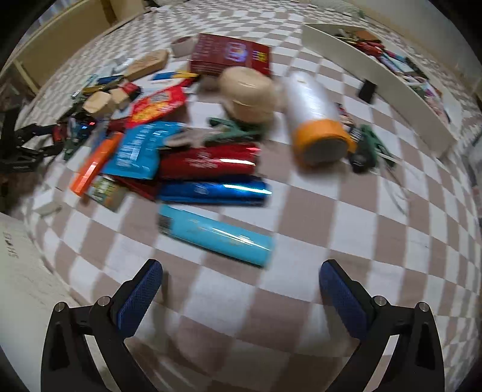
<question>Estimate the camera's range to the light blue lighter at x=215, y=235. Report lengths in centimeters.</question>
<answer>The camera is 12.1 cm from the light blue lighter at x=215, y=235.</answer>
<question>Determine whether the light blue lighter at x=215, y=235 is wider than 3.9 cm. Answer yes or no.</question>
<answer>no</answer>
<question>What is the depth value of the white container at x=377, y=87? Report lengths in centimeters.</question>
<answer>Approximately 17.8 cm.</answer>
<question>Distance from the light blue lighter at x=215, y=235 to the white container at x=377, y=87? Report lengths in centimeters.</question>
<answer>The distance is about 29.7 cm.</answer>
